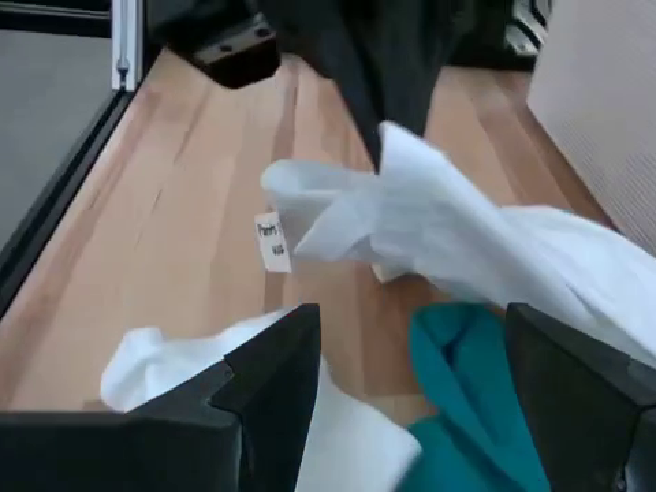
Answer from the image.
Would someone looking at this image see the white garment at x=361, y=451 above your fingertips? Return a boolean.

False

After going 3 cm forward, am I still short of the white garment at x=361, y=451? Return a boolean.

True

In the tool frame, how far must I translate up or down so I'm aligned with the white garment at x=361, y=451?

8.5 cm down

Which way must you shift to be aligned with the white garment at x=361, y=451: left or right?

left

